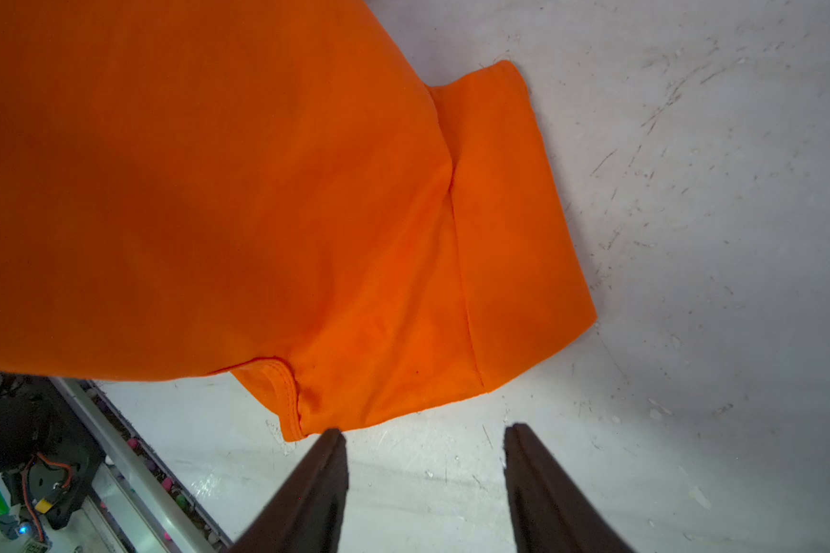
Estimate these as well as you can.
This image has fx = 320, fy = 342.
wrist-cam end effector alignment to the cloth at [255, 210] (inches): left: 2.9, up: 1.8
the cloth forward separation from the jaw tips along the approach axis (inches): 2.7
